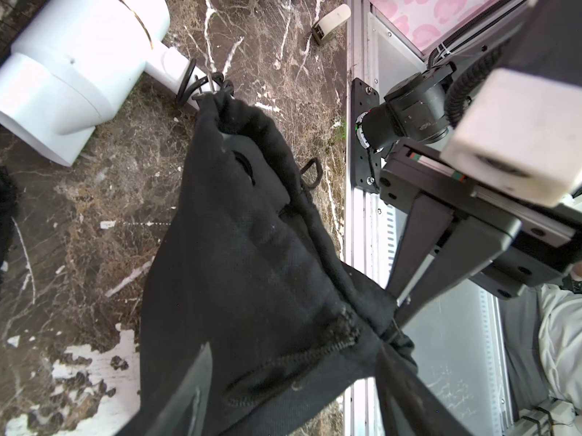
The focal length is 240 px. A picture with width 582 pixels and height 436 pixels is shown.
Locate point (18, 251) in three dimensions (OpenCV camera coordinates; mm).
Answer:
(-207, 24, 185)

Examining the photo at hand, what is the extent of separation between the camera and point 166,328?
18.7 cm

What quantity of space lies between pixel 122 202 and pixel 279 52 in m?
0.29

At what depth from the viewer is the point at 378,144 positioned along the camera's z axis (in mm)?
414

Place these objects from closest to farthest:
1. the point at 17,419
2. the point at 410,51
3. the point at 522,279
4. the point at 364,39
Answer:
the point at 522,279
the point at 17,419
the point at 364,39
the point at 410,51

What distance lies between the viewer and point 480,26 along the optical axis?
0.55 metres

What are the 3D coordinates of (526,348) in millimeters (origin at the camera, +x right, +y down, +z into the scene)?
(802, 418, 829)

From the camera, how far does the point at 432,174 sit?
0.446ft

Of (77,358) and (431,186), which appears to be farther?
(77,358)

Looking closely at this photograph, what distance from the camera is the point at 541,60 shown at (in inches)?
2.41

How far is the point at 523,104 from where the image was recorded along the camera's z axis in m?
0.06

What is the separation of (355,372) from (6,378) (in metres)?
0.24

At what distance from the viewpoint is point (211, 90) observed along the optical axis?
0.23m

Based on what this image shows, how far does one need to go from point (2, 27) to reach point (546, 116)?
352 millimetres

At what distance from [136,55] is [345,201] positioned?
0.31 meters

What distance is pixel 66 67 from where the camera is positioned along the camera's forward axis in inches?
6.57

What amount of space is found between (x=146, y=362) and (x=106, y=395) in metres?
0.04

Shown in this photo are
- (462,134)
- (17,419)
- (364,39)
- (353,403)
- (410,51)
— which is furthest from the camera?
(410,51)

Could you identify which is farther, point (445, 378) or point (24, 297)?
point (445, 378)

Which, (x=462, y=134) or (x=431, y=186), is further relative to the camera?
(x=431, y=186)

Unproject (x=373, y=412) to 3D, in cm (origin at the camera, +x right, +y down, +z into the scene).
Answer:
(12.0, 26.8, 35.8)

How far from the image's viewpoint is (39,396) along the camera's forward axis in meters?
0.18

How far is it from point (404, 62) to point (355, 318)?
659mm
